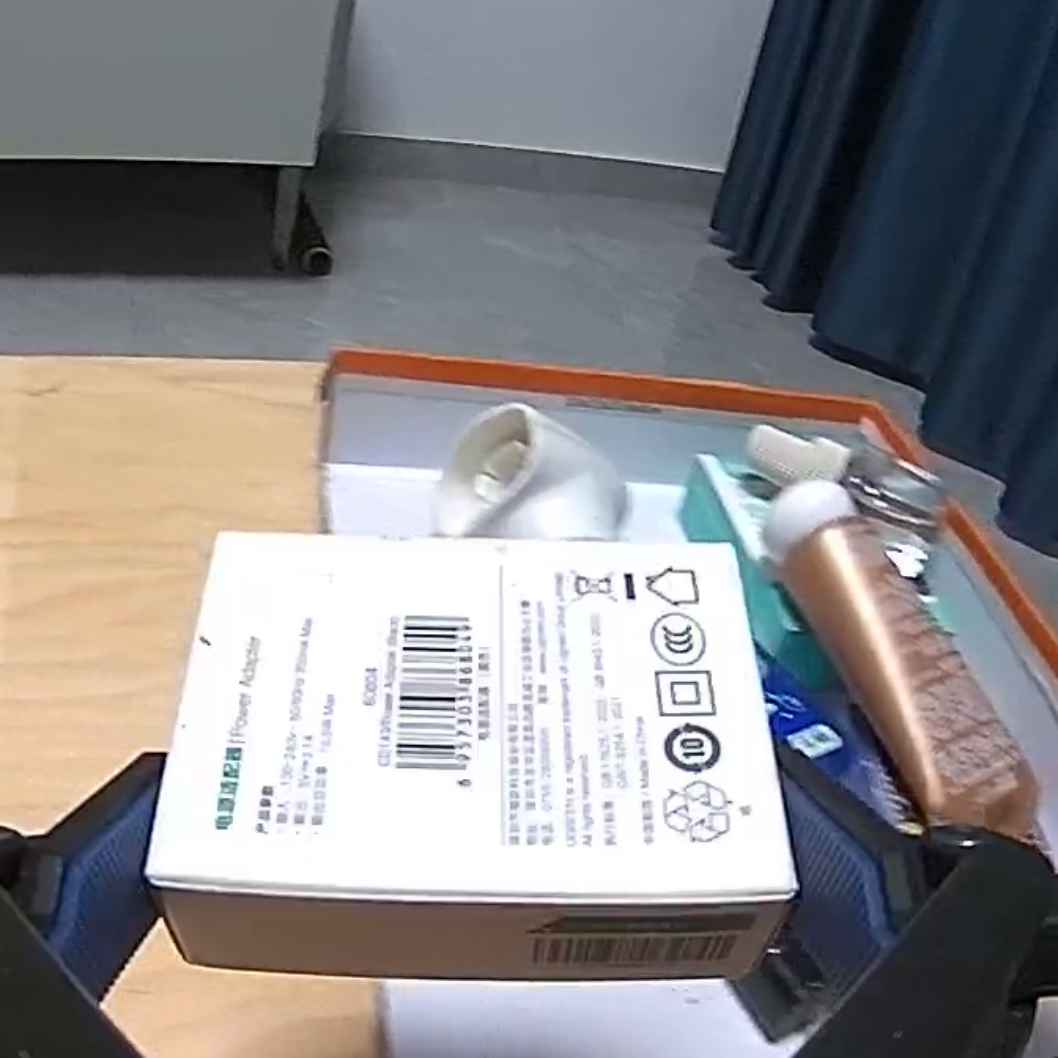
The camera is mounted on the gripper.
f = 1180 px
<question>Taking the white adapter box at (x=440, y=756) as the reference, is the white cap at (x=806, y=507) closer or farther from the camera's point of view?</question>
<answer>farther</answer>
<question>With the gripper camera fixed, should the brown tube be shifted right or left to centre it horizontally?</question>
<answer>left</answer>
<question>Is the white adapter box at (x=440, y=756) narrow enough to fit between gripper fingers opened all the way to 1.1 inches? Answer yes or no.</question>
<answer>no</answer>
